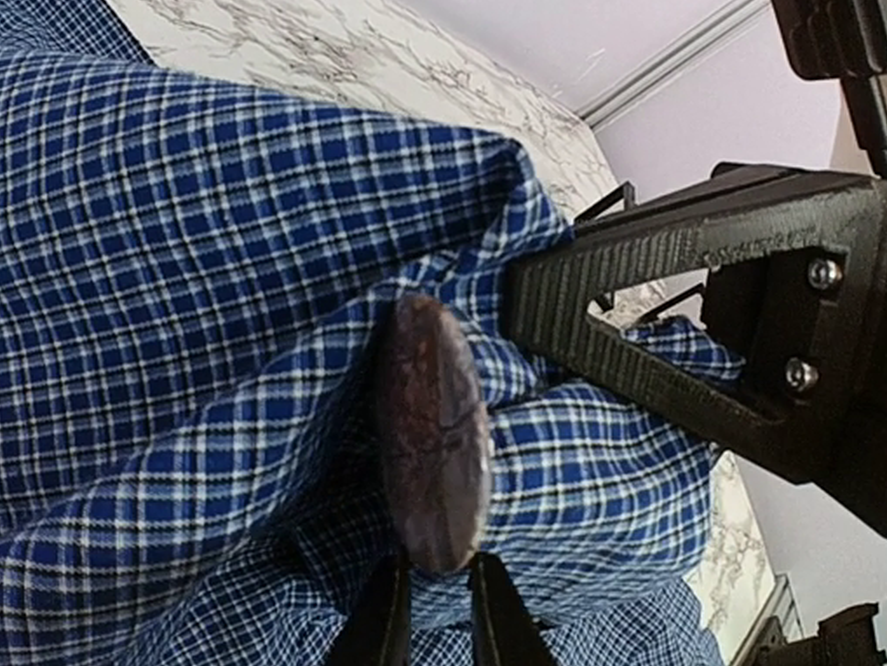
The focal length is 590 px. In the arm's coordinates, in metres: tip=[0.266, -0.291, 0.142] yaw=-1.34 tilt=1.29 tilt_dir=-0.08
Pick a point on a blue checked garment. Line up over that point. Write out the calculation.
Blue checked garment: pixel (140, 269)
Going straight down, the gripper lands at: (184, 613)
Gap right in the image ≈ -0.061 m
Gap up in the image ≈ 0.047 m
Image right, in the arm's axes = (cos(yaw), sin(yaw)) = (cos(-1.34), sin(-1.34)) = (0.229, -0.973)
Image up, in the arm's axes = (-sin(yaw), cos(yaw)) = (0.973, 0.229)
Move = gap right × image right + gap up × image up = -0.061 × (0.229, -0.973) + 0.047 × (0.973, 0.229) = (0.032, 0.070) m
New position = tip + move = (0.266, -0.291) + (0.032, 0.070) = (0.298, -0.221) m
Distance to move = √(0.032² + 0.070²) = 0.077 m
Lined up to begin with (within 0.02 m)? 0.077 ≥ 0.02, so no
